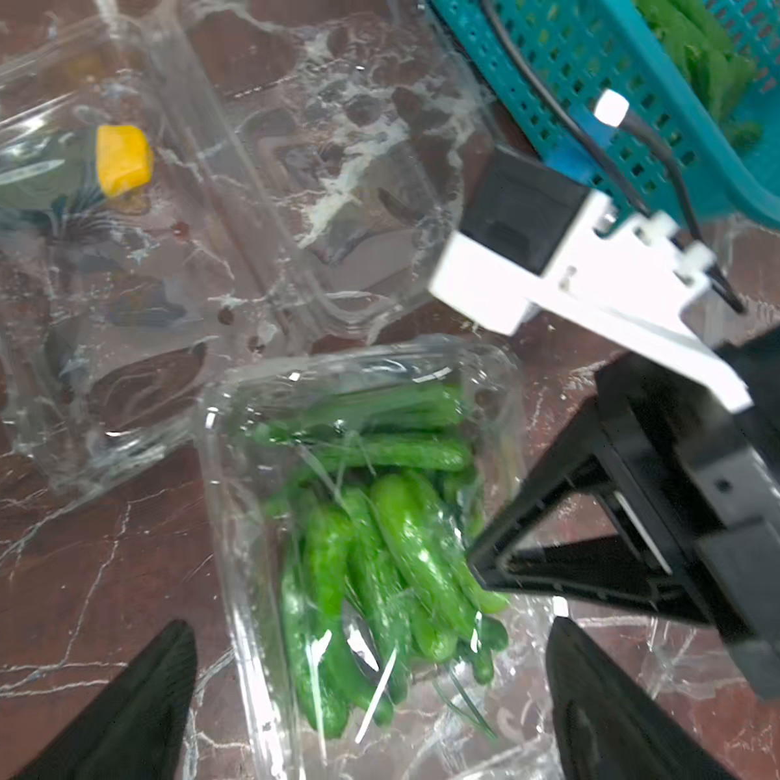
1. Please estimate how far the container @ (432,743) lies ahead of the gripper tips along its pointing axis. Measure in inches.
Estimated 2.4 in.
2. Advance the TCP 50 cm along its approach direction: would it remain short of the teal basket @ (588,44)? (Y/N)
N.
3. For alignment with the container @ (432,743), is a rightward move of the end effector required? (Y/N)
Y.
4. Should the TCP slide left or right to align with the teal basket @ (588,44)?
Right.
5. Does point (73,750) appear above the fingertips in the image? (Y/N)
N.
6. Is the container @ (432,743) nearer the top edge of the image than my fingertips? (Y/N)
N.
